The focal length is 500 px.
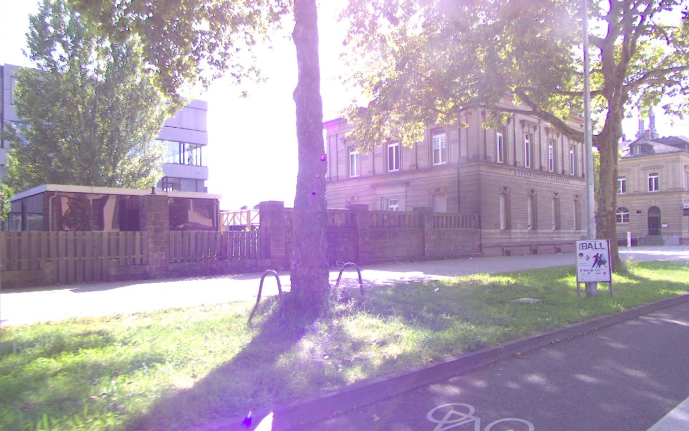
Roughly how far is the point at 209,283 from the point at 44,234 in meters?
4.68

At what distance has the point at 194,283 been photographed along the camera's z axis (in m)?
13.5

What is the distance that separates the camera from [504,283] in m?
13.2

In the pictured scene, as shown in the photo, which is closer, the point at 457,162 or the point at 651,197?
the point at 457,162

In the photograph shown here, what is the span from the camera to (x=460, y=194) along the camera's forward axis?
29.8 meters

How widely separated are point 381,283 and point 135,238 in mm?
7515

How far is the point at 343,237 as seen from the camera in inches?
832

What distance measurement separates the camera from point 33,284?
41.6ft

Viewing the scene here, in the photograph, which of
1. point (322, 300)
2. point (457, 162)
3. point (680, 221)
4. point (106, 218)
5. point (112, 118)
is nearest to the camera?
point (322, 300)

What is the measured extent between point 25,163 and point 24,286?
46.3 feet

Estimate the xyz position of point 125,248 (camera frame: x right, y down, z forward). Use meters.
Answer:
(-6.62, 0.96, 14.57)

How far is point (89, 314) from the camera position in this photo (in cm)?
812

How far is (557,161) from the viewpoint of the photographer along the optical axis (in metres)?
36.3

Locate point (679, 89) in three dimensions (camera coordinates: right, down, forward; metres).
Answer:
(14.58, -5.28, 23.44)

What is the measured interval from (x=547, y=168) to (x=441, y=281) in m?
22.9

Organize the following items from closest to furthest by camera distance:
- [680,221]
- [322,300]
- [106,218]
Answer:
[322,300]
[106,218]
[680,221]

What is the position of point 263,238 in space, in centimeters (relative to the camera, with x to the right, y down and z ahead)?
(-300, 82, 1812)

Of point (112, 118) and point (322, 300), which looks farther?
point (112, 118)

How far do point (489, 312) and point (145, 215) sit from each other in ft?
35.9

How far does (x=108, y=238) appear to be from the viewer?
46.6 ft

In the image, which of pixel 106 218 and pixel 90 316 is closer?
pixel 90 316

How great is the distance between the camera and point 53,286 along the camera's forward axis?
12.5 metres

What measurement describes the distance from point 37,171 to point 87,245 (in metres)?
13.4
